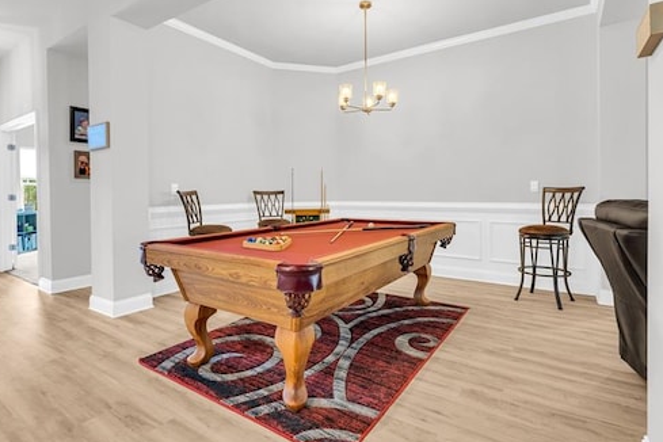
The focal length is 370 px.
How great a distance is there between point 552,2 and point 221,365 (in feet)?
14.8

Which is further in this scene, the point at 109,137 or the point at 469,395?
the point at 109,137

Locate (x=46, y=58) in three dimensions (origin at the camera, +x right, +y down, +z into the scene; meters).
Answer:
(-3.21, -1.83, 4.04)

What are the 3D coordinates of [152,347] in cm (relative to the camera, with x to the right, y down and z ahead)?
(-126, 88, 267)

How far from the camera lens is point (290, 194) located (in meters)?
5.63

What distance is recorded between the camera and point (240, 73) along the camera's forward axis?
5.02 meters

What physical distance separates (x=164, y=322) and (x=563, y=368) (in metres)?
2.95

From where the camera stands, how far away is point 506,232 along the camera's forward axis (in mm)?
4459

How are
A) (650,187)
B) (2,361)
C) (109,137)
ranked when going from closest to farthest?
(650,187) → (2,361) → (109,137)

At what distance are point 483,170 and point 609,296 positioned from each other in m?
1.82

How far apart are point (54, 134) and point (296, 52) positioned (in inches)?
123

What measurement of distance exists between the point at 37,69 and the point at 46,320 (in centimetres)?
300

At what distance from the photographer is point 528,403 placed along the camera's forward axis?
1976 mm

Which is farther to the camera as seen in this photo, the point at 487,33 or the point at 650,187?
the point at 487,33

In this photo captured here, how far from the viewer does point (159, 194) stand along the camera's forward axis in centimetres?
414

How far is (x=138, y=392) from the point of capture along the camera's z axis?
2.08m

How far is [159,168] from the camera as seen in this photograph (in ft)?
13.5

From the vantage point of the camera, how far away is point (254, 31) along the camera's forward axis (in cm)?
442

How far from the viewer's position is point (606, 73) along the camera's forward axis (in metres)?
3.59

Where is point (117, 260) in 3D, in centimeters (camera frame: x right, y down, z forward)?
(-192, 35, 335)

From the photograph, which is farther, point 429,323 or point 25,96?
point 25,96

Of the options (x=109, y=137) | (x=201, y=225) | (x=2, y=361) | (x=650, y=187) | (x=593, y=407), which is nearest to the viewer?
(x=650, y=187)

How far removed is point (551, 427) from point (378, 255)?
1.11m
